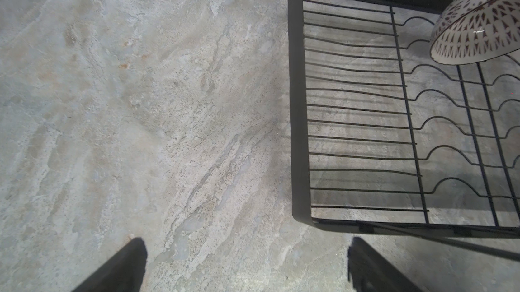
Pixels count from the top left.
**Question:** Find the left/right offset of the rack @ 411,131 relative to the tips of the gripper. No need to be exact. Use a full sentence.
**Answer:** Lining my fingers up with the rack @ 411,131 takes a sideways move of 21 cm right.

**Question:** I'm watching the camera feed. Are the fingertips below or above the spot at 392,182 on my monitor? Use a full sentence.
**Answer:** In the shot, the fingertips are below the spot at 392,182.

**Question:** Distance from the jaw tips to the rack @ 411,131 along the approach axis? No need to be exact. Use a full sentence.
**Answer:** The rack @ 411,131 lies ahead of the gripper tips, along the gripper axis, by 18 cm.

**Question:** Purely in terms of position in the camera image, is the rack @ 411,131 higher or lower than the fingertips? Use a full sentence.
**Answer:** The rack @ 411,131 is higher in the camera image.

